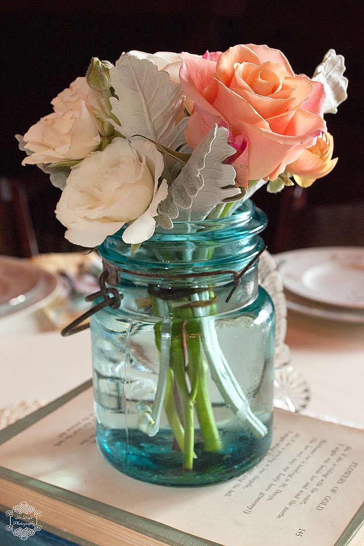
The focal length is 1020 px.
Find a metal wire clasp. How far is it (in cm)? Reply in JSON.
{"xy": [97, 307], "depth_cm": 48.8}
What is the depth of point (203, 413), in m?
0.479
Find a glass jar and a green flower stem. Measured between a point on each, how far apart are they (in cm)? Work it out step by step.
Glass jar: at (186, 353), depth ≈ 47.1 cm
Green flower stem: at (183, 392), depth ≈ 47.5 cm
Difference in the image plane ≈ 1.8 cm
Depth difference = 47.5 − 47.1 = 0.4 cm
Distance = √(difference in the image plane² + depth difference²) = √(1.8² + 0.4²) = 1.8 cm
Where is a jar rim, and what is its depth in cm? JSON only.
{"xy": [204, 227], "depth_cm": 46.3}
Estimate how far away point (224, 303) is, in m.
0.483
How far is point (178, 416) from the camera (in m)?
0.480
